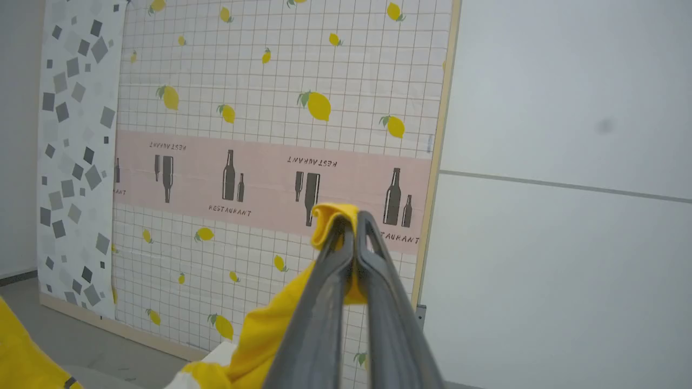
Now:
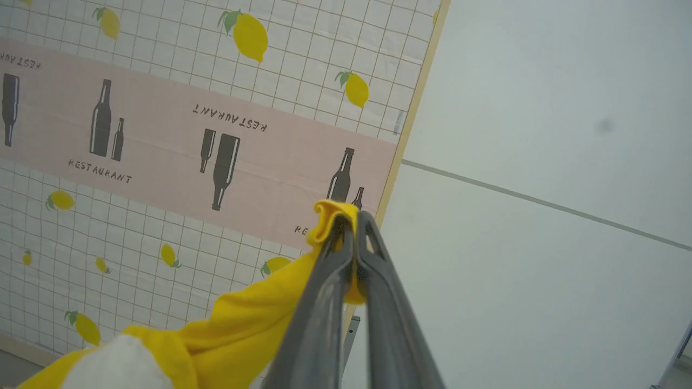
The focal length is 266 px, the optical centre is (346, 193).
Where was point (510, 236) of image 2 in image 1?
[550, 221]
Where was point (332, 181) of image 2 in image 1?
[387, 193]
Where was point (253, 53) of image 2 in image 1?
[322, 116]
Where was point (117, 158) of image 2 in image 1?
[240, 200]
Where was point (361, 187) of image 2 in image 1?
[409, 194]
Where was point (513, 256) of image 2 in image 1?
[556, 238]
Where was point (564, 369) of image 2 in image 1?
[633, 341]
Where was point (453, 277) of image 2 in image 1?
[504, 263]
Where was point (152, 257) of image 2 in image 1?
[267, 266]
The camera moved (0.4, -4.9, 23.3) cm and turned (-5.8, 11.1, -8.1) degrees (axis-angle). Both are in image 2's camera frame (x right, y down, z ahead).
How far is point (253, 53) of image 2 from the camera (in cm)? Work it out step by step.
In image 1: (322, 116)
Lens distortion: small
Corrected for the turn = (322, 116) rotated by (5.8, -11.1, 8.1) degrees = (281, 76)
Shift in x = 281 - 253 = 28 px
Pixels from centre = 281 - 346 = -65 px
Depth = (focal length * move right - pixels from centre * move ahead) / shift = (266 * 0.4 - (-65) * 23.3) / 28 = (106.4 - (-1514.5)) / 28 = 1620.9 / 28 = 57.9 cm
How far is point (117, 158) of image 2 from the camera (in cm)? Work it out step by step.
In image 1: (240, 200)
Lens distortion: too large to triangulate
Depth: about 62.3 cm
